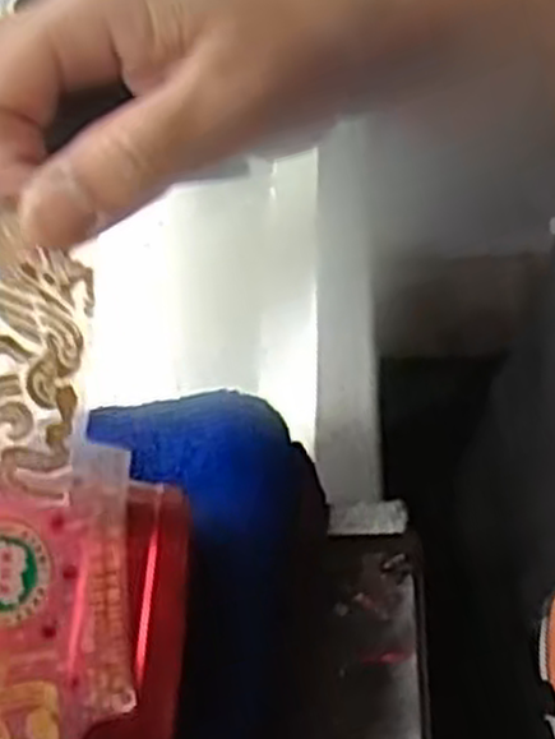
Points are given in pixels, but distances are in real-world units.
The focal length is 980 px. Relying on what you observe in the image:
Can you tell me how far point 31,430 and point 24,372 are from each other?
1.3cm

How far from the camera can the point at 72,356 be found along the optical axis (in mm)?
234

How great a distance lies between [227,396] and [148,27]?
0.129 metres

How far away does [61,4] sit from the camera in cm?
22.6

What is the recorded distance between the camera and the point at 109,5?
22.6 centimetres

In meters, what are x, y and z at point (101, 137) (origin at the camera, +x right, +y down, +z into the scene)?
(-0.041, -0.054, 0.224)

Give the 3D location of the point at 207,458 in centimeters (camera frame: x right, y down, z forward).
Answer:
(-2.1, 2.6, 30.8)

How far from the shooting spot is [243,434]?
316 millimetres

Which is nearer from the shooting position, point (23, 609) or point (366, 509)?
point (23, 609)

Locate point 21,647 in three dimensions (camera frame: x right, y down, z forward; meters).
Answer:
(-0.053, 0.056, 0.219)

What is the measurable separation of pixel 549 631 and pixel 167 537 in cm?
15.3

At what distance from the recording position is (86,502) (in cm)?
23.5

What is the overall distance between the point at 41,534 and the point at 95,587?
17mm

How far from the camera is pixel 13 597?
221mm

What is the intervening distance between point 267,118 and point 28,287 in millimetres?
69

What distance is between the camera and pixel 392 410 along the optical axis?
15.23 inches

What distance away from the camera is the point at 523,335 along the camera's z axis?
0.335 metres

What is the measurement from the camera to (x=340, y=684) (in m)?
0.310

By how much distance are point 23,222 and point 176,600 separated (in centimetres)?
10.0
